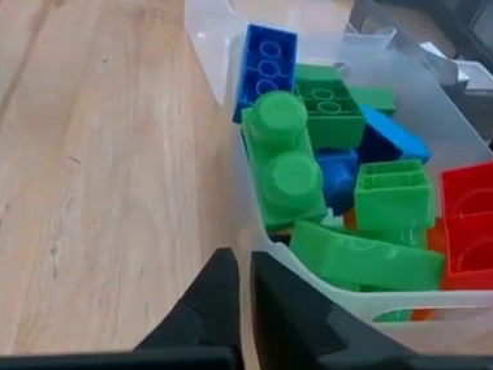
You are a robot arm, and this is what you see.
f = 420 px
<question>So how long's the small green block near column 285, row 167? Report lengths in mm. Leave out the unit.</question>
<answer>61</answer>
<question>Depth estimate for the small green block near column 285, row 167, please. Report lengths in mm. Leave out the unit.</question>
<answer>191</answer>
<question>How far should the jaws open to grab the small green block near column 285, row 167? Report lengths in mm. Leave out the unit.</question>
<answer>31</answer>
